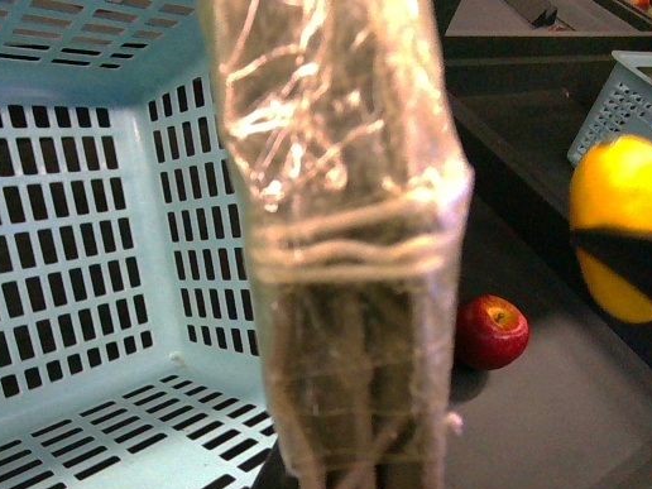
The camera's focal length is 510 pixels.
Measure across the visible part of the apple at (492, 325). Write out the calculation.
Actual size ≈ 8.8 cm
Edges: (492, 295), (492, 369)
Apparent size = 369 − 295 = 74 px
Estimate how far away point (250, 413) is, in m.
0.290
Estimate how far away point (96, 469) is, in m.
0.258
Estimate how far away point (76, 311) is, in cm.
31.1
